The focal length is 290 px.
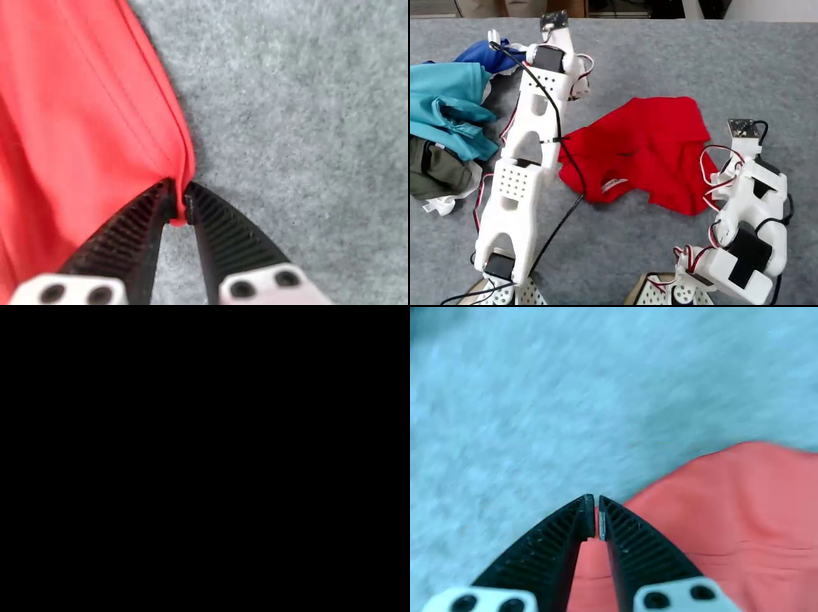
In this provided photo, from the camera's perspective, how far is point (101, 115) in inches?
4.19

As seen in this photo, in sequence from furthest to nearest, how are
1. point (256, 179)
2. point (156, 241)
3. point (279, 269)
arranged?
point (256, 179) → point (156, 241) → point (279, 269)

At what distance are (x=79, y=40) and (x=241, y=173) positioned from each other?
77mm

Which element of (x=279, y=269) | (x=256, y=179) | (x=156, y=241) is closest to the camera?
(x=279, y=269)

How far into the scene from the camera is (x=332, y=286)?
0.141 m

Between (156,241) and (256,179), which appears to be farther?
(256,179)

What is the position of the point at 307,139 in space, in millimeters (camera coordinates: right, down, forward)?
(42, -4, 115)

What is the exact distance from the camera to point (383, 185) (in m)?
0.124

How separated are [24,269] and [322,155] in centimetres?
13.5

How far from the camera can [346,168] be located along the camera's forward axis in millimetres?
120

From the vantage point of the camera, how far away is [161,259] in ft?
0.428

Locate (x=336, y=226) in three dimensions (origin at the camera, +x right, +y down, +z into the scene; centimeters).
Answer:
(6.0, 3.5, 13.0)

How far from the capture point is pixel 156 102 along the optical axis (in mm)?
104

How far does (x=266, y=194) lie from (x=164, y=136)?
50 mm

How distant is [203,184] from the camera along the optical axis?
0.120 metres

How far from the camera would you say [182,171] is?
0.366 feet

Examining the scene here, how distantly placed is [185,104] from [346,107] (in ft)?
0.203

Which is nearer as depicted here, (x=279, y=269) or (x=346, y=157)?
(x=279, y=269)

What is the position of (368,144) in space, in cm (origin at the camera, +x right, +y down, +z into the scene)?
(6.8, -0.2, 11.8)

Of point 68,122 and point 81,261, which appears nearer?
point 81,261

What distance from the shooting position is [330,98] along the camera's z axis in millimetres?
110

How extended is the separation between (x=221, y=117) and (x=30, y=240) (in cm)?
9.5
